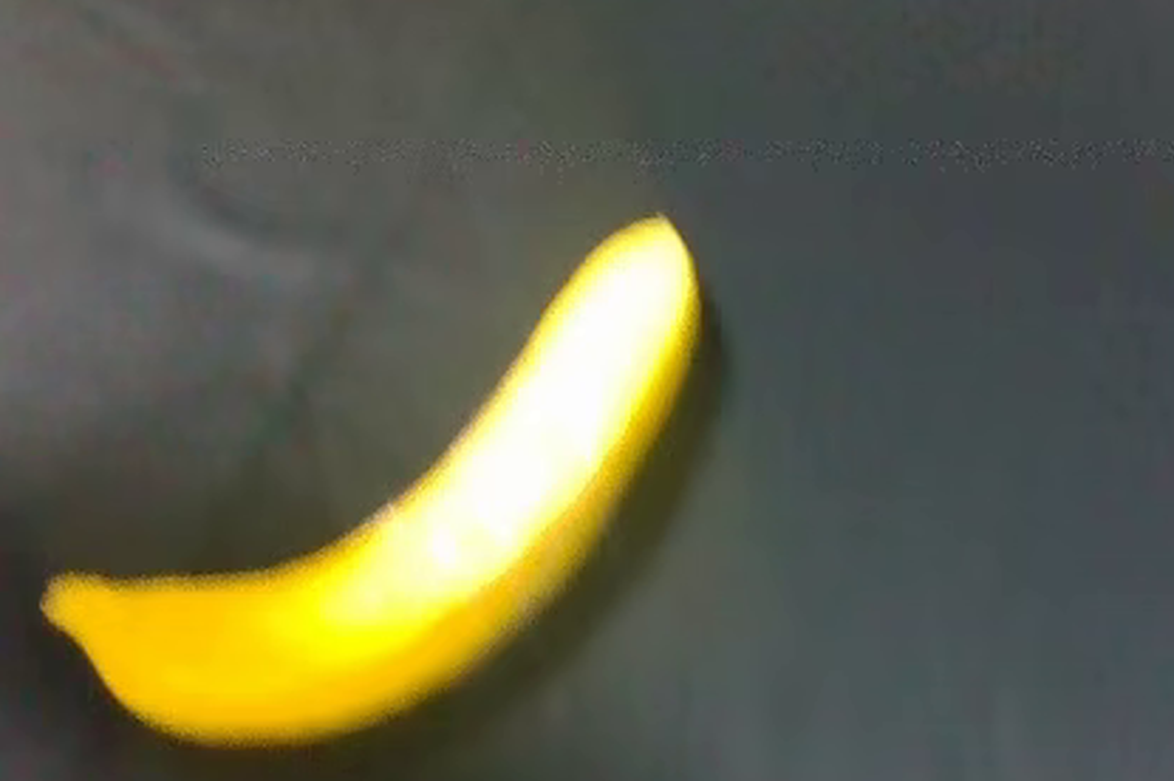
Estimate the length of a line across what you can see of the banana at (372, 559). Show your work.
True span: about 17.3 cm
Endpoints: (127, 711), (693, 362)
Apparent span = sqrt((693 - 127)^2 + (711 - 362)^2) = 665 px
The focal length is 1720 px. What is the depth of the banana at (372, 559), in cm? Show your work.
Distance from the camera = focal length * true span / apparent span = 1720 * 17.3 / 665 = 44.7 cm
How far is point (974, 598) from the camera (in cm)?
44.9
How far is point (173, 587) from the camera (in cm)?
43.8
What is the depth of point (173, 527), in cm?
44.6
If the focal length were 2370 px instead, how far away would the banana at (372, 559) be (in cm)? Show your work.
Distance from the camera = focal length * true span / apparent span = 2370 * 17.3 / 665 = 61.7 cm
